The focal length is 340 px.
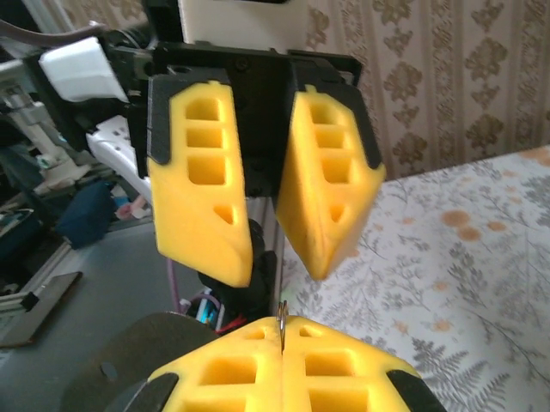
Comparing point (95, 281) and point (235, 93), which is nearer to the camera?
point (235, 93)

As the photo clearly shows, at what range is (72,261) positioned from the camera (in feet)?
2.472

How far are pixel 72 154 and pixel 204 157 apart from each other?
4.343ft

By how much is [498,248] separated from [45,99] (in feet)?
1.930

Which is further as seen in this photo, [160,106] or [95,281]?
[95,281]

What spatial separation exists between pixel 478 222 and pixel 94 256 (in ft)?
2.467

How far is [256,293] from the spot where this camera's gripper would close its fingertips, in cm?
37.3

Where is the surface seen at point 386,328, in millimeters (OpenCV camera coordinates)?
(127, 144, 391)

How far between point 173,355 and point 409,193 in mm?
514

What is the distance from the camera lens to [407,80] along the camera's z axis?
0.607 metres

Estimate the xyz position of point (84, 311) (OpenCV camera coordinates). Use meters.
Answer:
(-0.343, 0.188, 0.591)

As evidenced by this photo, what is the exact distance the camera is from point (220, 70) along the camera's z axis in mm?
121

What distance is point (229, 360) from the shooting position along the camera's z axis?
70mm

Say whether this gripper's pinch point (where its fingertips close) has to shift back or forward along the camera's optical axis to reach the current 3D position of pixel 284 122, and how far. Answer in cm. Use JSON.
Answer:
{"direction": "forward", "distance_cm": 4.6}

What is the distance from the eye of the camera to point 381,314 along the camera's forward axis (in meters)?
0.408

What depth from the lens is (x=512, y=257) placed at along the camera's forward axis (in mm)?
418

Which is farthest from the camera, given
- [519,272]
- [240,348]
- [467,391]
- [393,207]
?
[393,207]

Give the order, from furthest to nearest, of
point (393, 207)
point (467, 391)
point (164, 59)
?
point (393, 207), point (467, 391), point (164, 59)

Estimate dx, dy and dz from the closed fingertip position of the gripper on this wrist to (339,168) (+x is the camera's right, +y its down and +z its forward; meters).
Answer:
(0.019, -0.047, 0.014)

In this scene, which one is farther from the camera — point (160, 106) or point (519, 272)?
point (519, 272)

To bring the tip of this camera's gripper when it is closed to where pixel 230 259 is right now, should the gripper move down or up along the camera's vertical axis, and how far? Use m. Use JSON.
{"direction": "up", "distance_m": 0.022}

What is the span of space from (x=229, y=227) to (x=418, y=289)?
39.9 cm

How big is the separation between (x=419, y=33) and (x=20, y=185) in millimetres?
3438

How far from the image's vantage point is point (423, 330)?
37.5cm

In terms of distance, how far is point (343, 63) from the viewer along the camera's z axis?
150mm

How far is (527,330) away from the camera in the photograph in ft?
1.118

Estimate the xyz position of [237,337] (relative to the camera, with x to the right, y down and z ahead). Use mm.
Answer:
(-9, 30, 77)
